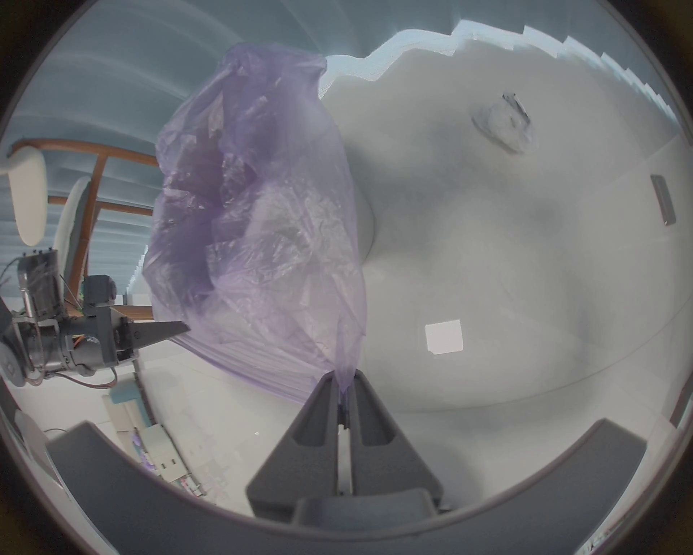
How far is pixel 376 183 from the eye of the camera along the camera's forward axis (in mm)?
293

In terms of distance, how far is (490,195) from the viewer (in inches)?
8.62

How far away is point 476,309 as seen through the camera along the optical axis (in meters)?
0.23

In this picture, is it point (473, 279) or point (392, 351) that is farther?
point (392, 351)

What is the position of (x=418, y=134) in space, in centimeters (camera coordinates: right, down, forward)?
(12.4, -24.3, 25.9)

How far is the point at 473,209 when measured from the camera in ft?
0.76

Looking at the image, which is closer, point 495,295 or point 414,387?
point 495,295

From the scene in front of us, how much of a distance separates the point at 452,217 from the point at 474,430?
0.35m

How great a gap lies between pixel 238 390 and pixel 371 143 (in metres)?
0.70

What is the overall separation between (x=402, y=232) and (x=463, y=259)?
10.0 cm

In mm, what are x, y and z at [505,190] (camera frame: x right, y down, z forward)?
(236, -129, 209)

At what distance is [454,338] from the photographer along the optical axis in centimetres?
24.4

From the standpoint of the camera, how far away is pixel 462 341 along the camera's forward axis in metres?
0.24

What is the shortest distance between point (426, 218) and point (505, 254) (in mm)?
128

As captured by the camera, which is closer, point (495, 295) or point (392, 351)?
point (495, 295)

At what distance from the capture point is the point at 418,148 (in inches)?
10.27

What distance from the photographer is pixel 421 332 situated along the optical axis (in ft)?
0.87

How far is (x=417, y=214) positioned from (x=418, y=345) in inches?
7.89

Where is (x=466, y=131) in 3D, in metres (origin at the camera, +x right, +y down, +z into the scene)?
(0.199, -0.239, 0.224)

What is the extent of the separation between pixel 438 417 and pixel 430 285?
8.81 inches

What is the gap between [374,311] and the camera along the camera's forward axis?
0.29 m
